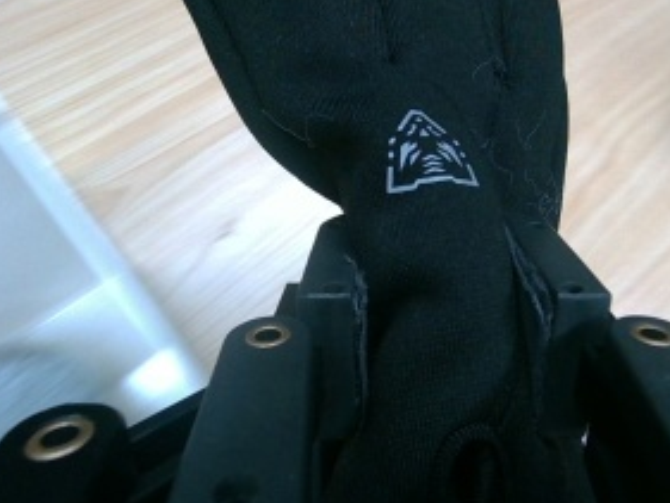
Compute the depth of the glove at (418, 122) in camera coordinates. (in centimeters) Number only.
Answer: 10.2
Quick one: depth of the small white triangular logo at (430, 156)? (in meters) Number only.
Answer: 0.098
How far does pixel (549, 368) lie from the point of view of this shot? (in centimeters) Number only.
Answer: 8.1
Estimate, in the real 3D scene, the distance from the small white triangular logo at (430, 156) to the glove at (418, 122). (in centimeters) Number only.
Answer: 0.8
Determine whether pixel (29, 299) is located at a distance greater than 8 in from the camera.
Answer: Yes.
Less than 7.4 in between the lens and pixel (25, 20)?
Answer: No.
